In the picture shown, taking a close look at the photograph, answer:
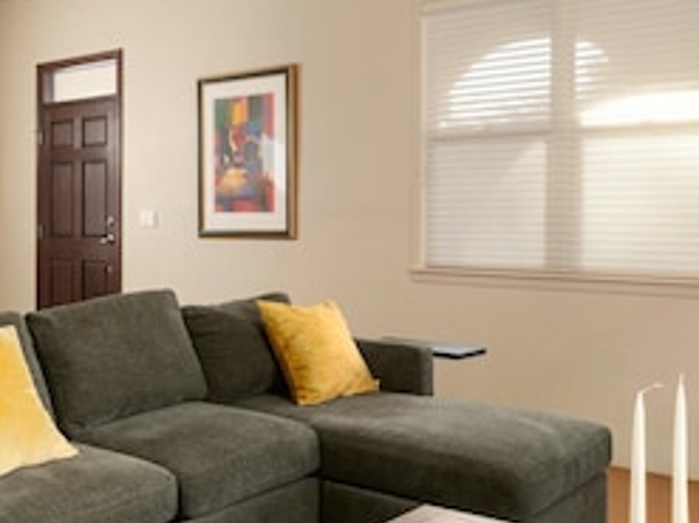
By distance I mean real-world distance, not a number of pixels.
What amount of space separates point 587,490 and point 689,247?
1456mm

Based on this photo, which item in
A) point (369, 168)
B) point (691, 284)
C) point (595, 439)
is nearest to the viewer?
point (595, 439)

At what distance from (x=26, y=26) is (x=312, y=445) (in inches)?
198

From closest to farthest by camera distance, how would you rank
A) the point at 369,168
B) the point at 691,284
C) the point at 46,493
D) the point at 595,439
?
the point at 46,493 → the point at 595,439 → the point at 691,284 → the point at 369,168

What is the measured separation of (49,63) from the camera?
6.69 metres

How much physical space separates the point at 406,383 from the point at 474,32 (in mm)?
1986

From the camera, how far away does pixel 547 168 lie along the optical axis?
4.63m

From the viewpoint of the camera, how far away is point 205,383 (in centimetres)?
356

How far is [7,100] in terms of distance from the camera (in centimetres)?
698

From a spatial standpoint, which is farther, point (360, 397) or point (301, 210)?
point (301, 210)

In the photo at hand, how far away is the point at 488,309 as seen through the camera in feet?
15.8

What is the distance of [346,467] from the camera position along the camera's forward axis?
313cm

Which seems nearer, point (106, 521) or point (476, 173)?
point (106, 521)

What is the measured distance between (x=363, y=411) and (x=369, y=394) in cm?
34

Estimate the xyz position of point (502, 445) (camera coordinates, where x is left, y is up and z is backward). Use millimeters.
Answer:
(-458, -565, -2990)

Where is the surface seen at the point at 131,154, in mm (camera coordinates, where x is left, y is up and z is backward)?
(1532, 754, -6234)

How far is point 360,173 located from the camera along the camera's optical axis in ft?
17.1

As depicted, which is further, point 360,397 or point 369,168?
point 369,168

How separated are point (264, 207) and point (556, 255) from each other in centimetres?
181

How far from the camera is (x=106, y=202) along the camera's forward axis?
644cm

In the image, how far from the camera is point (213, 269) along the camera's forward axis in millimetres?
5885

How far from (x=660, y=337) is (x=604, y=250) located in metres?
0.46

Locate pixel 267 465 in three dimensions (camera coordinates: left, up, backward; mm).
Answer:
(271, -640, -2935)
